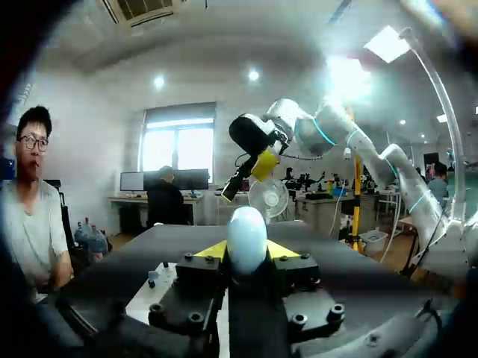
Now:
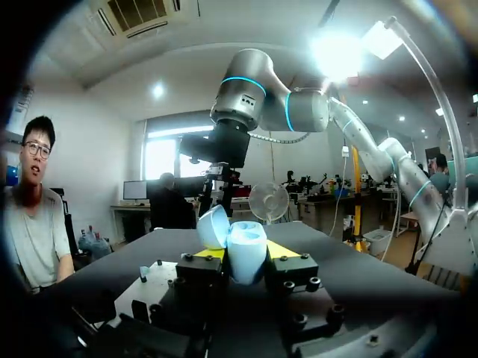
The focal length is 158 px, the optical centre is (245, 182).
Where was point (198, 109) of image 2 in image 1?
[198, 101]
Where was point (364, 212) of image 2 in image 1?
[362, 212]
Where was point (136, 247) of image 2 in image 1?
[138, 246]
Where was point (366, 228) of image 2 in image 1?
[362, 228]
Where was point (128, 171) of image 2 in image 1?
[125, 162]
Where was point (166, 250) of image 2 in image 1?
[168, 249]
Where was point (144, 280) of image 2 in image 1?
[152, 285]
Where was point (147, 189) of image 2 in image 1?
[144, 181]
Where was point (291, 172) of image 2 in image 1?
[290, 169]
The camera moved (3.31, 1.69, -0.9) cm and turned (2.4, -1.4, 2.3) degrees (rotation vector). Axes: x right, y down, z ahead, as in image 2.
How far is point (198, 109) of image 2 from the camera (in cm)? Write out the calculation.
Match in image 1: (198, 101)
Lens distortion: too large to triangulate
Estimated depth ≈ 269.5 cm
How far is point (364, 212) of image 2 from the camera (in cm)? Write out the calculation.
Match in image 1: (362, 212)
Lens distortion: too large to triangulate
Estimated depth ≈ 146.4 cm
